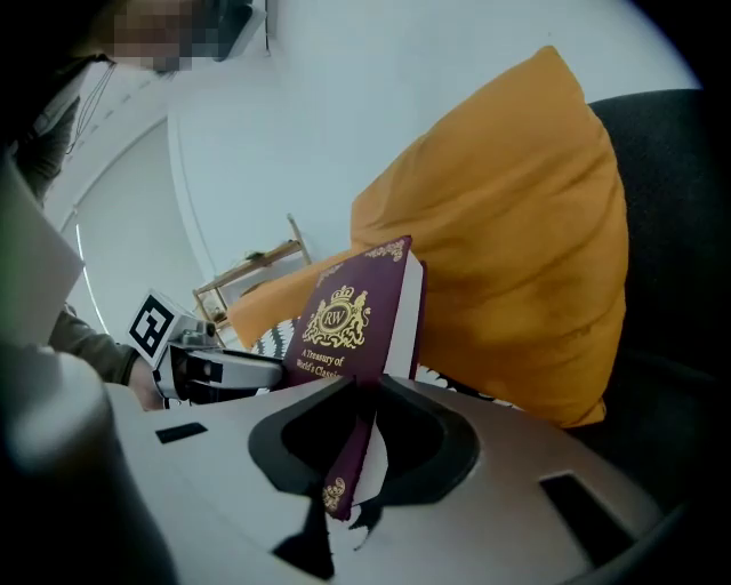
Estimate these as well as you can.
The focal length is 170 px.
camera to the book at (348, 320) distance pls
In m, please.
About 0.139 m.
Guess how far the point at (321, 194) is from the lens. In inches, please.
Close to 41.4 in.
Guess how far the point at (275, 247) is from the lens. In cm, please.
Maybe 102.4 cm.
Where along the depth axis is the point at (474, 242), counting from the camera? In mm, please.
Looks like 191 mm.
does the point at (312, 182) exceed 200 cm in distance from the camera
No
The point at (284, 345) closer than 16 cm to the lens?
No
